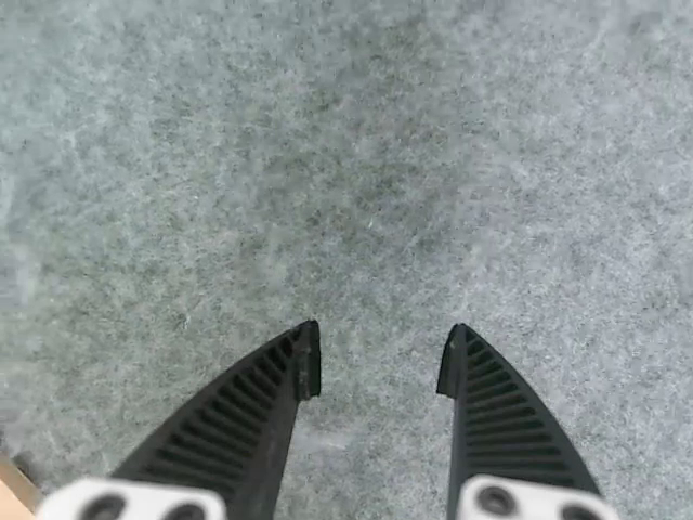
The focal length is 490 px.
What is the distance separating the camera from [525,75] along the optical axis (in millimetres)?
183

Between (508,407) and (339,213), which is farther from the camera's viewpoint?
(339,213)

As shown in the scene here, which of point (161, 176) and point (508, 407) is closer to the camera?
point (508, 407)

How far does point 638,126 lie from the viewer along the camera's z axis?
18.5cm

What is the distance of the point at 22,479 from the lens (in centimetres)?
17.7

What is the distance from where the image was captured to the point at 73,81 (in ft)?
0.58

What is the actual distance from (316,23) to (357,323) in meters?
0.11

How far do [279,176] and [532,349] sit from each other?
0.12 meters

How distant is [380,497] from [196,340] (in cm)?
9.1

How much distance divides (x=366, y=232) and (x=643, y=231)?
0.10 m

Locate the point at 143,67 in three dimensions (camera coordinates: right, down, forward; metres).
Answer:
(-0.071, -0.067, 0.178)

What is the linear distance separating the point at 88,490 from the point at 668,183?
0.21 m

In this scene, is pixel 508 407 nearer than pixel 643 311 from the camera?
Yes

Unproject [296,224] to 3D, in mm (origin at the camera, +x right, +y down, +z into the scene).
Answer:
(-17, -11, 182)

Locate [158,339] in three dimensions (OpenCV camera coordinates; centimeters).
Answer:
(-6.7, 3.1, 18.2)

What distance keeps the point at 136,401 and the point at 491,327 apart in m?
0.13

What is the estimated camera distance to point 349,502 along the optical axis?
0.610 ft

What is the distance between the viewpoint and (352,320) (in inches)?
7.25

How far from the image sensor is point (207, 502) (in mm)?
73

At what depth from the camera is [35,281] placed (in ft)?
0.59

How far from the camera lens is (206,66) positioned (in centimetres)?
17.9
